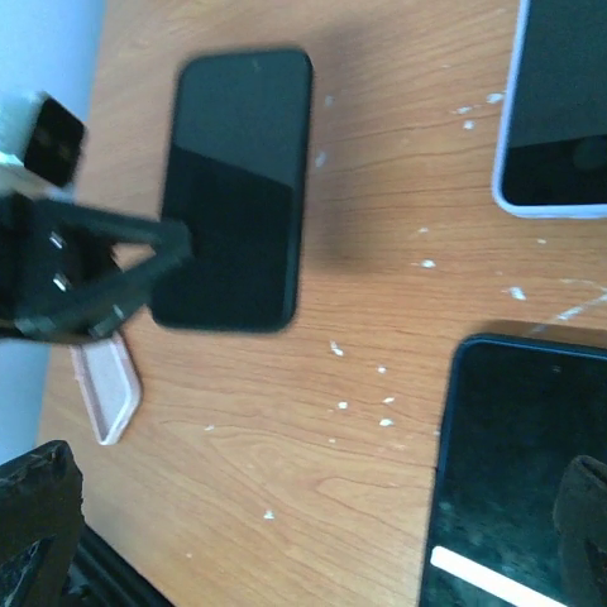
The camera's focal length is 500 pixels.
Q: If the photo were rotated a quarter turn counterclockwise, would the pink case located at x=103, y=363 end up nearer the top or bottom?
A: bottom
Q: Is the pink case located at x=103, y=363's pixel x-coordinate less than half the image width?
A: yes
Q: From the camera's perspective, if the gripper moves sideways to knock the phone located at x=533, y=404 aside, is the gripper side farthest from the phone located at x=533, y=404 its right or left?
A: left
